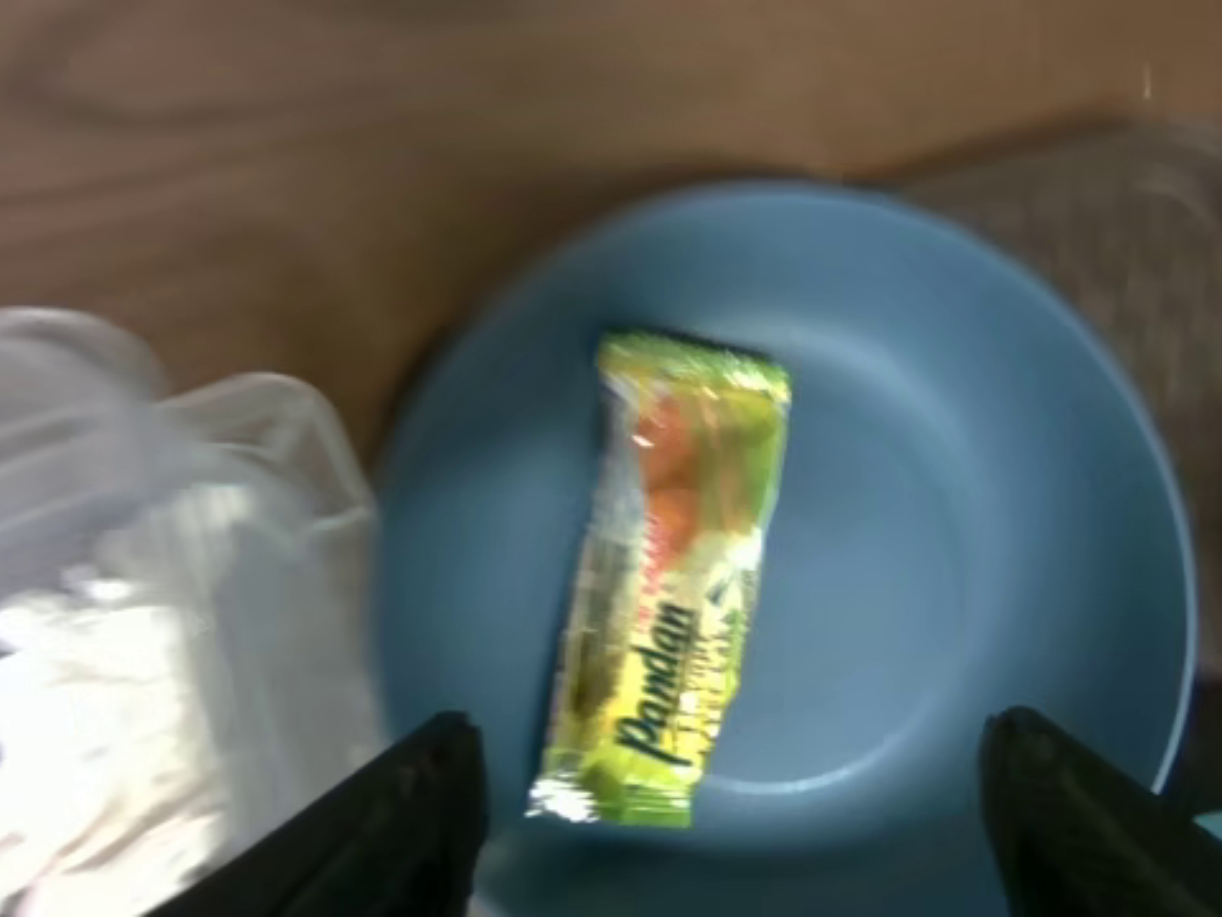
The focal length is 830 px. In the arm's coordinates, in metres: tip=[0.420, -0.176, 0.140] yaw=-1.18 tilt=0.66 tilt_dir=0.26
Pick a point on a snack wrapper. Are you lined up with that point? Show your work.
Snack wrapper: at (665, 587)
Spot straight below the gripper: (676, 681)
Offset right in the image ≈ -0.004 m
Offset up in the image ≈ 0.024 m
Image right, in the arm's axes = (cos(yaw), sin(yaw)) = (cos(-1.18), sin(-1.18)) = (0.381, -0.925)
Image up, in the arm's axes = (-sin(yaw), cos(yaw)) = (0.925, 0.381)
Move = offset right × image right + offset up × image up = -0.004 × (0.381, -0.925) + 0.024 × (0.925, 0.381) = (0.021, 0.013) m
Goal = tip + move = (0.420, -0.176) + (0.021, 0.013) = (0.441, -0.163) m
Length of the move = √(0.021² + 0.013²) = 0.025 m
Lined up (within 0.02 m)? 0.025 ≥ 0.02, so no
